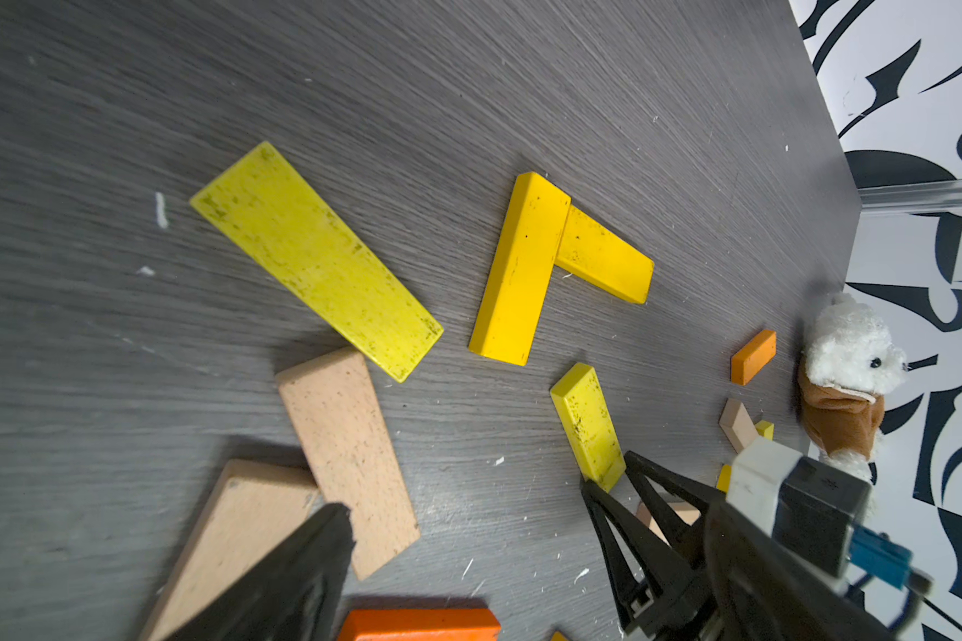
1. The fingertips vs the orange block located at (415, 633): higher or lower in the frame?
Higher.
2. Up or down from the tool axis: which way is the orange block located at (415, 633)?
Down.
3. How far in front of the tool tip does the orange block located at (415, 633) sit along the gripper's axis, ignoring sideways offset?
~3.0 centimeters.
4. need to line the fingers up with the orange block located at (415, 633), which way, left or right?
Left.
